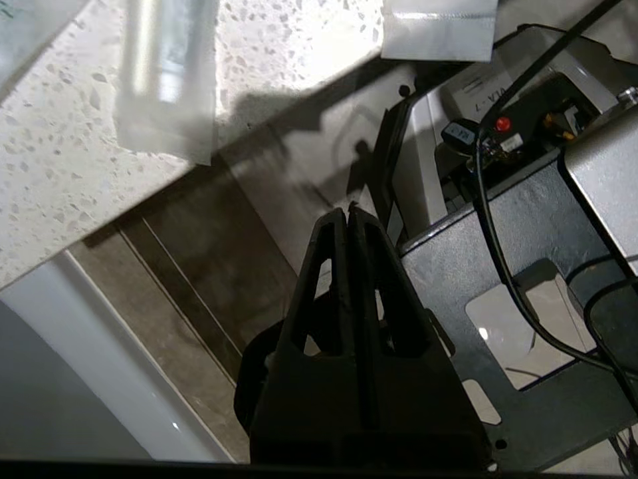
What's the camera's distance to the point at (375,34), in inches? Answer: Approx. 6.8 inches.
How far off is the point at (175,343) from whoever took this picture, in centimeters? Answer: Approx. 51.8 centimeters.
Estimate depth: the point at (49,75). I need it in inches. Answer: Approx. 6.8 inches.
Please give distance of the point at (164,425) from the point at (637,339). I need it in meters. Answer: Approx. 0.476 meters.
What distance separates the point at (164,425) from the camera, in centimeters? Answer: Approx. 50.4 centimeters.
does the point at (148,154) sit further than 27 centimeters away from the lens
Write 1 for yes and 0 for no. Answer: 0
